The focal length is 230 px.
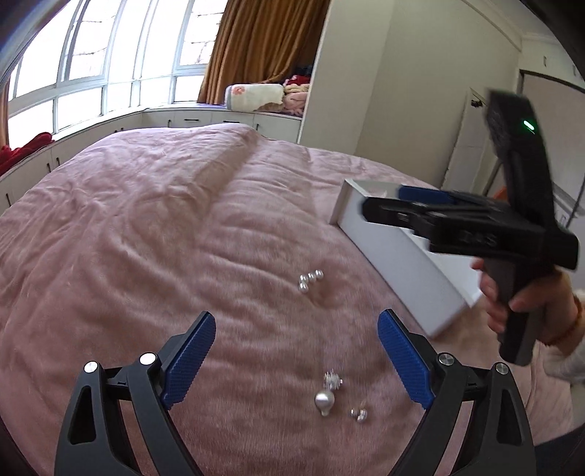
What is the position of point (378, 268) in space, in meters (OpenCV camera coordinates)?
(0.138, 0.027, 0.354)

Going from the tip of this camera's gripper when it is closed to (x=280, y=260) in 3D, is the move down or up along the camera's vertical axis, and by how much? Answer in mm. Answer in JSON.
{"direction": "up", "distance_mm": 24}

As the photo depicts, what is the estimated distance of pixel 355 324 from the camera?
257mm

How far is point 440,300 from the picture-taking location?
24.5 centimetres

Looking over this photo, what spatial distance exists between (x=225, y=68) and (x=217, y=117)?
2.052 ft

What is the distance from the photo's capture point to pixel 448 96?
3.516 ft

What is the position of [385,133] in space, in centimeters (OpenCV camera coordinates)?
(63.1, -82.5, 131.0)

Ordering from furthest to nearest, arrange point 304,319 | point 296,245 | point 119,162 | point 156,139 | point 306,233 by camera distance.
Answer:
point 156,139 > point 119,162 > point 306,233 > point 296,245 > point 304,319

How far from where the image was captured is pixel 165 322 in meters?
0.185

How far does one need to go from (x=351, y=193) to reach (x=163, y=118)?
6.355 ft

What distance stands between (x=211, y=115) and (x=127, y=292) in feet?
5.846

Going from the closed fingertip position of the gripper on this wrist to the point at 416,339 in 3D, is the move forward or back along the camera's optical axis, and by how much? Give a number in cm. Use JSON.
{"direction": "back", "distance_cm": 4.5}

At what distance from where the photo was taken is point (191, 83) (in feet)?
5.612

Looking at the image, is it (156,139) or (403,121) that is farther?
(403,121)

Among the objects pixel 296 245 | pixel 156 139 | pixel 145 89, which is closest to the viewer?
pixel 296 245

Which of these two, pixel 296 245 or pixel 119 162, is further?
pixel 119 162

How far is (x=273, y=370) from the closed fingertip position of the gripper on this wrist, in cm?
9.5

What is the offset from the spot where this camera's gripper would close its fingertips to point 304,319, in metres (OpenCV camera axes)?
(0.012, 0.041, 0.117)

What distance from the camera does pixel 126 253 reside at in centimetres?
21.0

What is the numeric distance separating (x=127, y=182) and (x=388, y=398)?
617 millimetres

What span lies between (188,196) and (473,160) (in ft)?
6.932

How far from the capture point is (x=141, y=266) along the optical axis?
21.2cm

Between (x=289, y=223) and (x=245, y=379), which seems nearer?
(x=245, y=379)

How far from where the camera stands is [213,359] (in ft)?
0.572

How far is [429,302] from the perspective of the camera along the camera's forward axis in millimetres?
263

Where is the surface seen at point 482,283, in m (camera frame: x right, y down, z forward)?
(0.150, 0.024, 0.131)
